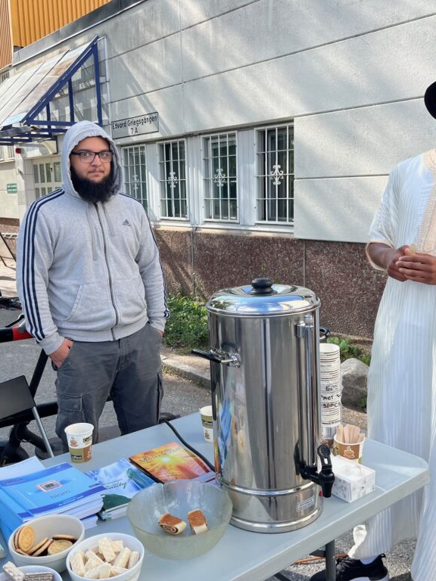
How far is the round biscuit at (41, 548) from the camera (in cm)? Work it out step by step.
Opposite edges: (29, 554), (53, 554)
True size: about 5.4 cm
Size in the image = 53 - 29 = 24 px
Focal length: about 560 px
Distance = focal length * true size / size in the image = 560 * 5.4 / 24 = 126.0 cm
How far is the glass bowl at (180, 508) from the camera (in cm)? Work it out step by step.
Opposite edges: (126, 514), (232, 514)
True size: about 26.5 cm
Size in the image = 232 - 126 = 106 px
Distance = focal length * true size / size in the image = 560 * 26.5 / 106 = 140.0 cm
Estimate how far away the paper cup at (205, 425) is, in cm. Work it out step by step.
Opposite edges: (205, 405), (208, 442)
True size: about 13.1 cm
Size in the image = sqrt((208 - 205)^2 + (442 - 405)^2) = 37 px
Distance = focal length * true size / size in the image = 560 * 13.1 / 37 = 198.3 cm
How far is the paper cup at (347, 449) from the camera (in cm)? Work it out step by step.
Opposite edges: (333, 448), (363, 448)
True size: about 9.1 cm
Size in the image = 363 - 333 = 30 px
Distance = focal length * true size / size in the image = 560 * 9.1 / 30 = 169.9 cm
